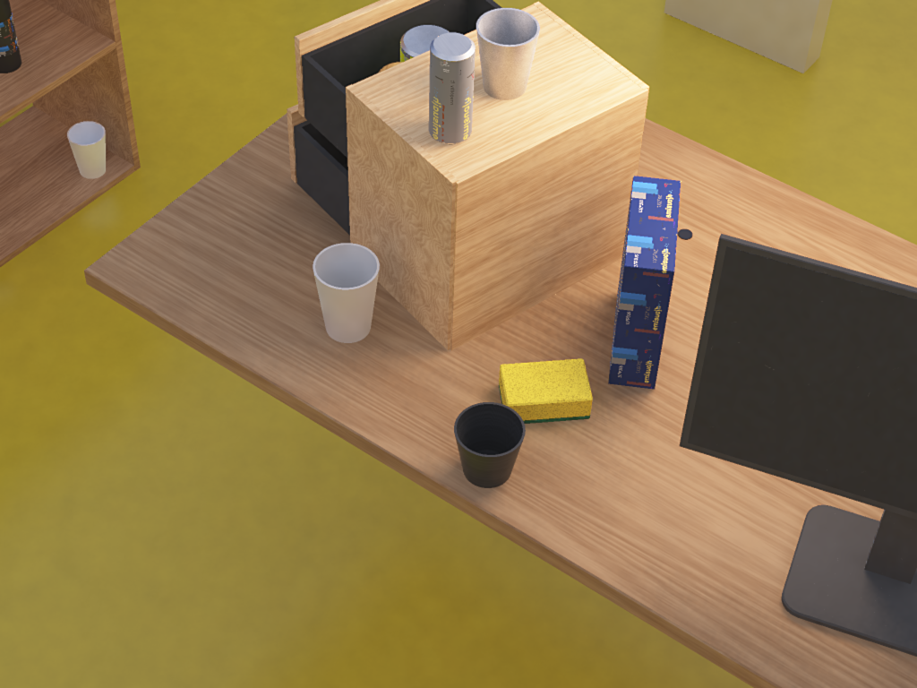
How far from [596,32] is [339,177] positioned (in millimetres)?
1745

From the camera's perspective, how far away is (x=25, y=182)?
3.468 metres

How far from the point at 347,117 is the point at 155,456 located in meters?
1.064

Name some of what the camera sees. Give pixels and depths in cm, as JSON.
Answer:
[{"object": "box", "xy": [645, 281], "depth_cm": 203.6}, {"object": "sponge", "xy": [546, 391], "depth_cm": 211.7}]

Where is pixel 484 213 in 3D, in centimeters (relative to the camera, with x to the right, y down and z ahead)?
(3.2, -16.1, 206.9)

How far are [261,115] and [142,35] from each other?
0.403 metres

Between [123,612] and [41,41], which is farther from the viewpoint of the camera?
[41,41]

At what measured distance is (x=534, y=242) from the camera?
2.178 m

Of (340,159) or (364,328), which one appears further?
(340,159)

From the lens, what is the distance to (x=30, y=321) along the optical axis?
3.222 m

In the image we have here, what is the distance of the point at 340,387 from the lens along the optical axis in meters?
2.165

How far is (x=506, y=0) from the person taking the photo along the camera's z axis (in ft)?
13.011

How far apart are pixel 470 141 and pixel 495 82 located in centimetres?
9.0

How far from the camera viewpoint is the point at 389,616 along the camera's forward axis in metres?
2.787

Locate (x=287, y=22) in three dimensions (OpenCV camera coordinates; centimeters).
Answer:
(-39.7, -74.4, 388.5)

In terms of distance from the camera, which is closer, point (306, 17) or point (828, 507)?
point (828, 507)

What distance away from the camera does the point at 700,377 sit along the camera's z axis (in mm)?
1841

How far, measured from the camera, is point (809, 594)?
6.406 ft
